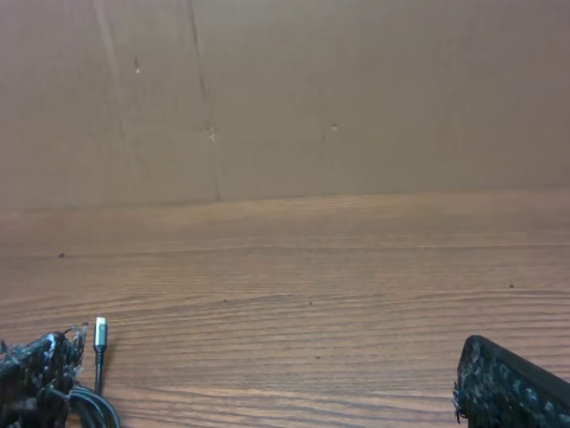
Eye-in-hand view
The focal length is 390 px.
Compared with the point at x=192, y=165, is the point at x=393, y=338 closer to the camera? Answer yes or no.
Yes.
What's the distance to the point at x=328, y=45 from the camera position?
Somewhere near 54.3 centimeters.
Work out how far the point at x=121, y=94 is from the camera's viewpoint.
Somewhere near 59.2 centimeters.
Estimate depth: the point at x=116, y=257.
50.9 centimeters.
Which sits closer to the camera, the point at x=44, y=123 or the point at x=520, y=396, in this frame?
The point at x=520, y=396 is nearer.
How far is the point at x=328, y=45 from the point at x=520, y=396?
Around 54.1 centimeters.
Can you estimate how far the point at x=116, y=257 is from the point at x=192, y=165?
Around 19.9 centimeters.
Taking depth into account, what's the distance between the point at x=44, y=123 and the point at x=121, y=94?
Approximately 15.0 centimeters.
